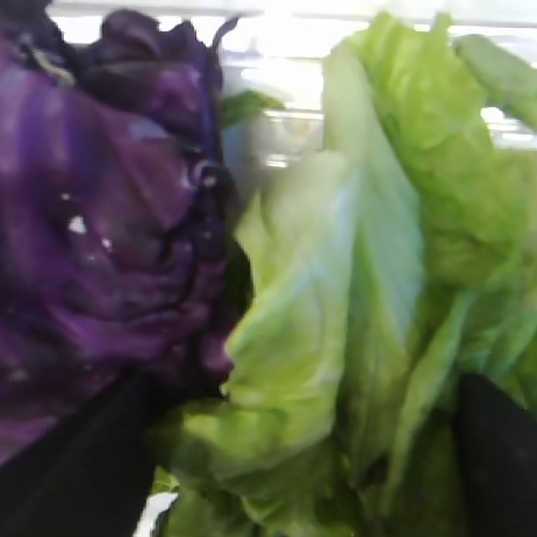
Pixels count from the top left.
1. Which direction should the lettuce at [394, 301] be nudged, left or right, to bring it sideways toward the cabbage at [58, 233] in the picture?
Left
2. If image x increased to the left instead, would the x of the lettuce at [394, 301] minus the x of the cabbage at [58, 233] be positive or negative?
Negative
